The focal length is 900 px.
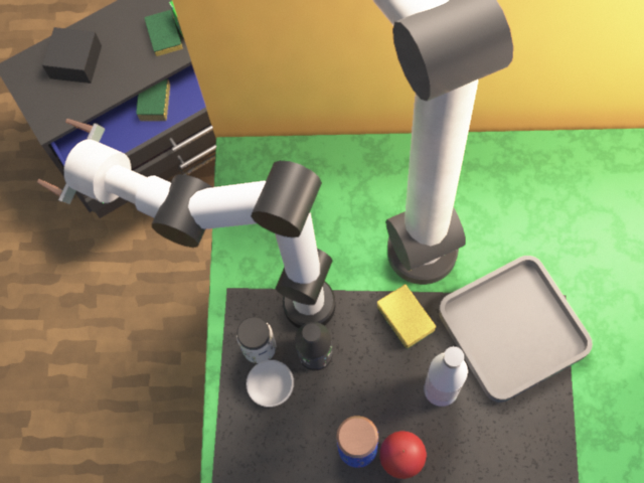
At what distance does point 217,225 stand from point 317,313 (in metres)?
0.412

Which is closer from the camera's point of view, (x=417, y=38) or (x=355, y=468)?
(x=417, y=38)

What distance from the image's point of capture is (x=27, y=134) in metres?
2.724

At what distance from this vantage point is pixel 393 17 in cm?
108.5

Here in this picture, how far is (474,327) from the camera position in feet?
5.262

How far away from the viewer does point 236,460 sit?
60.58 inches

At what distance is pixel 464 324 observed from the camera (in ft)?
5.272

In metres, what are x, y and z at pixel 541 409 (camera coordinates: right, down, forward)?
(0.379, 0.289, 1.550)

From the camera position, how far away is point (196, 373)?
243.3 centimetres

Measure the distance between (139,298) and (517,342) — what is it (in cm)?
126.3

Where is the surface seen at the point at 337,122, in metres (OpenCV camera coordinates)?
(0.031, -0.235, 1.771)

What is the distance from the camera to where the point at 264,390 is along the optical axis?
5.172 feet

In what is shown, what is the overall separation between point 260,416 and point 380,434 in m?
0.212

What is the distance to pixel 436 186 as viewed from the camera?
1.323m

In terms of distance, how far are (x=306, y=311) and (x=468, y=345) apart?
294mm

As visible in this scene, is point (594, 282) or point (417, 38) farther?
point (594, 282)

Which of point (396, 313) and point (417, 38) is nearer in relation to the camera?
point (417, 38)
